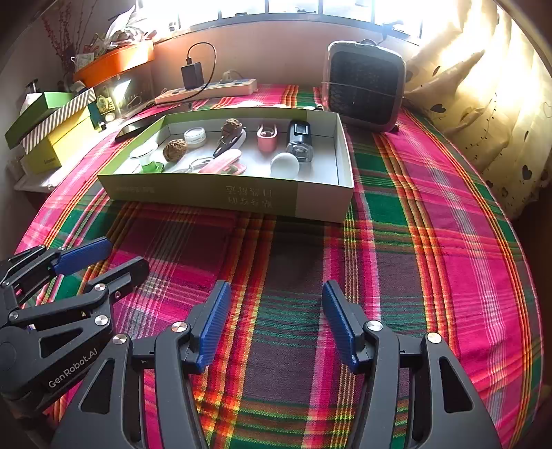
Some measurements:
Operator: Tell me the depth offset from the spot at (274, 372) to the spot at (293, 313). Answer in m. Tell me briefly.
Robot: By about 0.021 metres.
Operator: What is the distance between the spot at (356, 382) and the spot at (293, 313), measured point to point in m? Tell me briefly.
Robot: Somewhere around 0.057 metres.
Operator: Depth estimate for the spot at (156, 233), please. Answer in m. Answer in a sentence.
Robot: It's about 0.157 metres away.
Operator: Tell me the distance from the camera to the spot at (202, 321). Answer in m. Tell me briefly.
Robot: Roughly 0.080 metres from the viewpoint.
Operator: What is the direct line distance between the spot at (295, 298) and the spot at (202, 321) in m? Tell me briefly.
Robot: roughly 0.062 metres
